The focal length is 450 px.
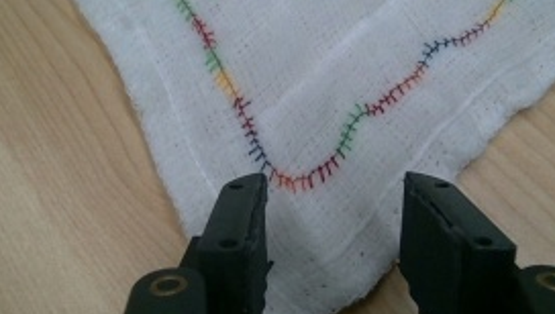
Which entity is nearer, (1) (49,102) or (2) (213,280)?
(2) (213,280)

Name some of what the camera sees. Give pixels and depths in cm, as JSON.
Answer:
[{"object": "cloth", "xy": [325, 56], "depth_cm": 13.7}]

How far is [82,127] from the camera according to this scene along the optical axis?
129 mm

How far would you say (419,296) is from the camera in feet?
0.272

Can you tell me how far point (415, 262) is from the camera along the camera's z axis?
0.085 meters

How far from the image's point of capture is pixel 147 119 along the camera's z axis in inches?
5.09

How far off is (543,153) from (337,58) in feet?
0.217

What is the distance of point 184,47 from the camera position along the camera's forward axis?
139 millimetres

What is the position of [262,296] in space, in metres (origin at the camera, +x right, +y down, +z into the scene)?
(-0.003, 0.025, 0.079)

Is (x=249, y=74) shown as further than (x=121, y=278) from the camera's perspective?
Yes

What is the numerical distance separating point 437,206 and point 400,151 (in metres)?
0.046

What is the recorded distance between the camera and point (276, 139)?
0.413ft

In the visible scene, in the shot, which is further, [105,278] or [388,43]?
[388,43]

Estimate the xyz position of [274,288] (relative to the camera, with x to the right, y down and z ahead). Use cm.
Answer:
(-0.1, 3.1, 10.4)

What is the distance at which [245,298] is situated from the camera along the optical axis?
0.068m

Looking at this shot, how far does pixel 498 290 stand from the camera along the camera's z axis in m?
0.067

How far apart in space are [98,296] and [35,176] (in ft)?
0.126
